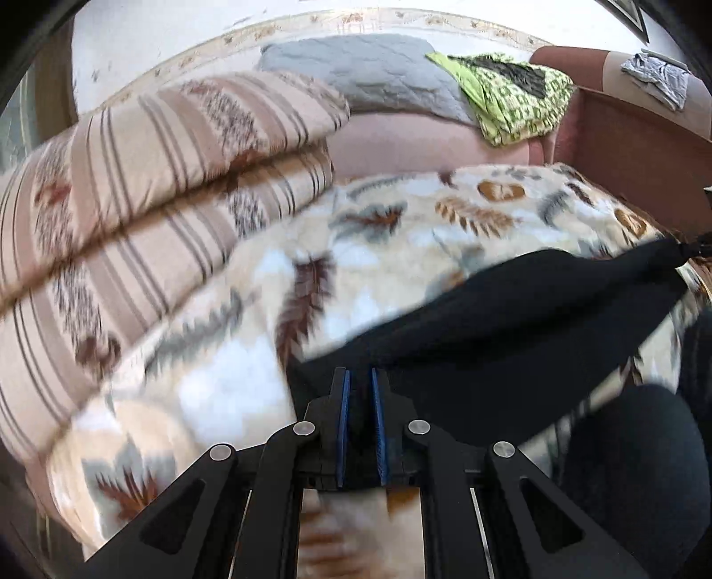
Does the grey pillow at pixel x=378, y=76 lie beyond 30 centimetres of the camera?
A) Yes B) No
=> A
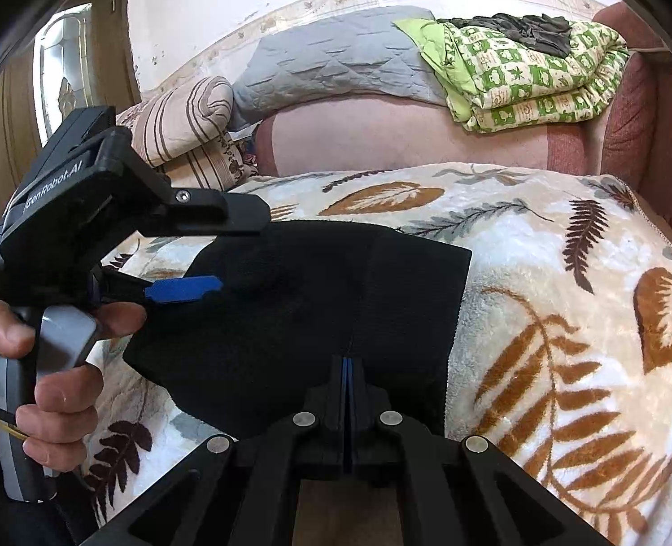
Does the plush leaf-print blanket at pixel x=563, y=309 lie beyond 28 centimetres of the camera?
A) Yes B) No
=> B
